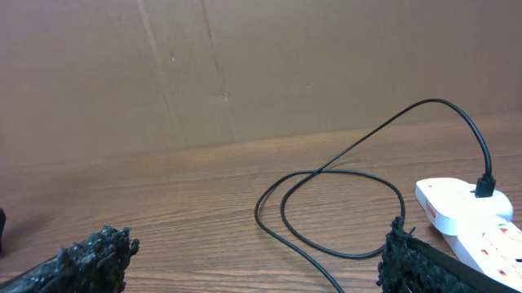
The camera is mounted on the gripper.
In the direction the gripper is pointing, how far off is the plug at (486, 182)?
Approx. 15.5 cm.

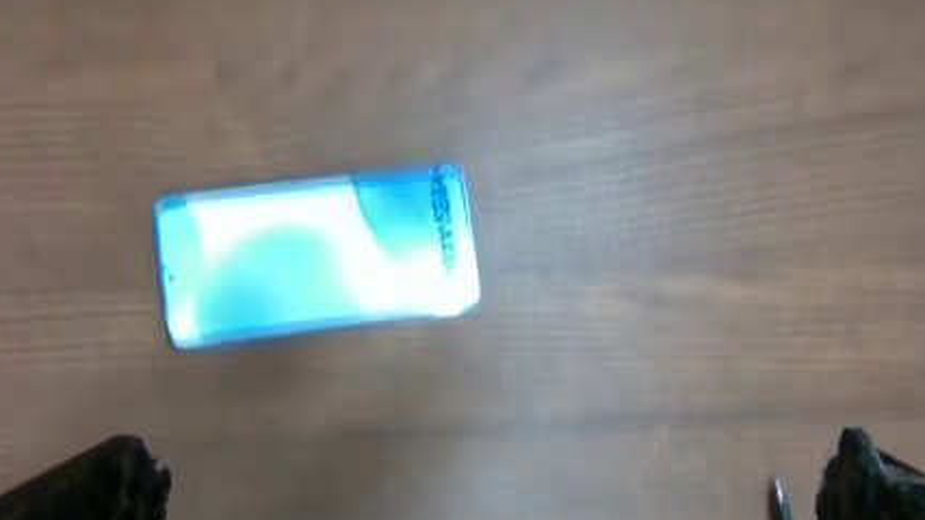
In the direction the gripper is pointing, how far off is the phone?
Approx. 24.2 cm.

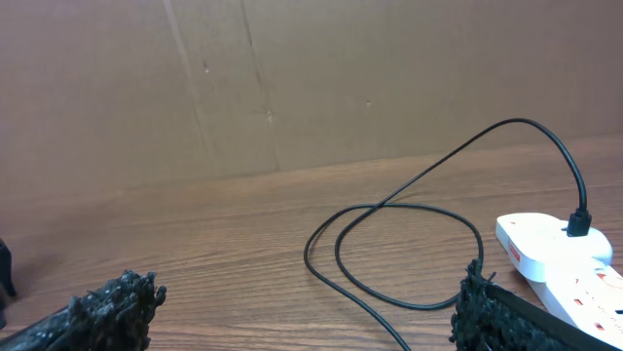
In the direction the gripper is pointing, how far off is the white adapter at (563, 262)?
Approx. 13.9 cm.

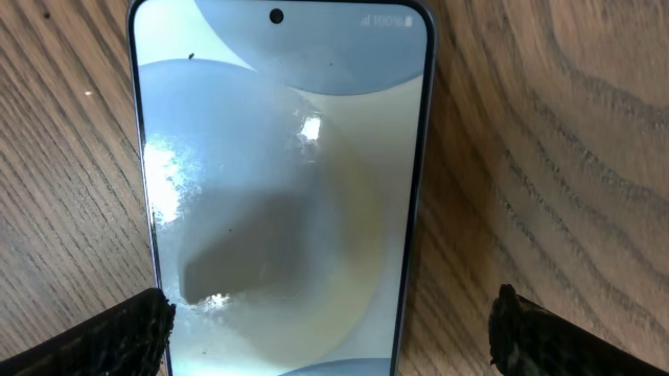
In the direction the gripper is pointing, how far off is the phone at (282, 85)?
Approx. 1.6 cm.

